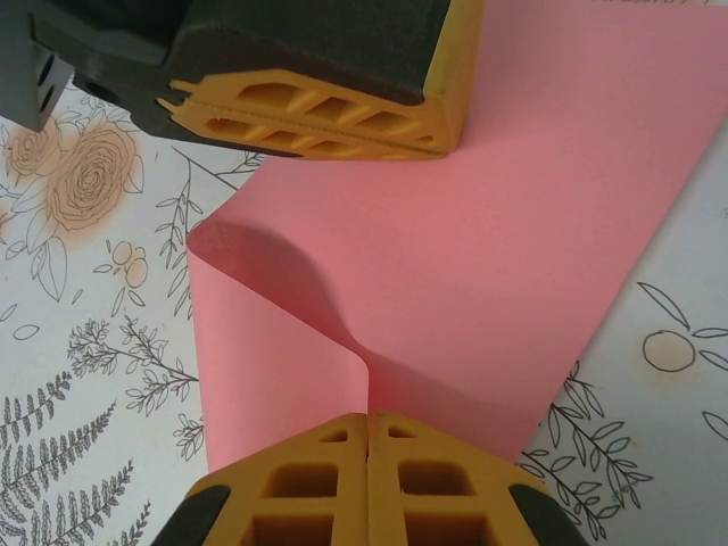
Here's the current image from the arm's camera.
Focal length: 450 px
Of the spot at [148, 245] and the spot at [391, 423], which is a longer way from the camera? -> the spot at [148, 245]
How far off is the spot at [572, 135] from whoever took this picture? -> 99 mm
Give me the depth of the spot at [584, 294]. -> 92 mm
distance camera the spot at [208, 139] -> 95 mm
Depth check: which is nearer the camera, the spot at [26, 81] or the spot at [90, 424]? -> the spot at [26, 81]
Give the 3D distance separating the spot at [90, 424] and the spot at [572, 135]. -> 152 mm
